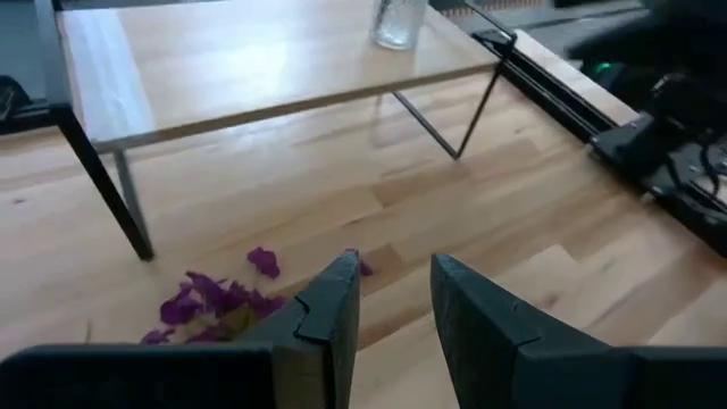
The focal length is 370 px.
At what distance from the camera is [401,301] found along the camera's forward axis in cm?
39.2

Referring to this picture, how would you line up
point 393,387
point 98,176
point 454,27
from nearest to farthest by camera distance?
1. point 98,176
2. point 393,387
3. point 454,27

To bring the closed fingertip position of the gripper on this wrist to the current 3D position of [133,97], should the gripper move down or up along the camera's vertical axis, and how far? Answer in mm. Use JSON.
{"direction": "up", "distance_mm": 103}

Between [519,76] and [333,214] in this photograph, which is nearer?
[333,214]

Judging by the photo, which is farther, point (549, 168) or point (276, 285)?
point (549, 168)

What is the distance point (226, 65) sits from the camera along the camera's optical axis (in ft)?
1.057

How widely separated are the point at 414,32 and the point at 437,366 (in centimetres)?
33.4

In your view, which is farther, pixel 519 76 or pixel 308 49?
pixel 519 76

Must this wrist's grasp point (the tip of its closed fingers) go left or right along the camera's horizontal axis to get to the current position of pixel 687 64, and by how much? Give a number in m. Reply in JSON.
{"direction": "right", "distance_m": 0.229}

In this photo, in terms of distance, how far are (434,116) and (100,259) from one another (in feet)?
1.547

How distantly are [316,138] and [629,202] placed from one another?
0.482 meters

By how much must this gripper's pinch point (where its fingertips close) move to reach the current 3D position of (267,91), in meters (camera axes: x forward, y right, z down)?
(0.202, -0.094, -0.117)

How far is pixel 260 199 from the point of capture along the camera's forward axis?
0.433 meters

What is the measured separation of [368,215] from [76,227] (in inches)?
12.06

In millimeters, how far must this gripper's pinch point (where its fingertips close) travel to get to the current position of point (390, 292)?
295

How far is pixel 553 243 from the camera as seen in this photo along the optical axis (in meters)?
0.483

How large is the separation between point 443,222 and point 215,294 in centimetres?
27.8

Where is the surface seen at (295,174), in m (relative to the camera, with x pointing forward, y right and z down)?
(0.467, -0.089, -0.042)

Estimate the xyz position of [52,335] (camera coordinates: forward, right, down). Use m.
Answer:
(0.304, -0.262, 0.107)

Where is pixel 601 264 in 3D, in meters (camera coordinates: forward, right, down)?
(0.473, 0.305, 0.074)

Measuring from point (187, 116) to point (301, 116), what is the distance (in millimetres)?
270

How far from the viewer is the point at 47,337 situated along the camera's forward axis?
30.2 cm

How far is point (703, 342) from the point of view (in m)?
0.432

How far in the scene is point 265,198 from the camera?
17.11 inches

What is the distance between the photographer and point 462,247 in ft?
1.481

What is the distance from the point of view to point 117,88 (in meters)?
0.281

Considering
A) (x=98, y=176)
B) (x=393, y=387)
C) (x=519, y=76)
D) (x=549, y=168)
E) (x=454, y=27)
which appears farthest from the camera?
(x=519, y=76)
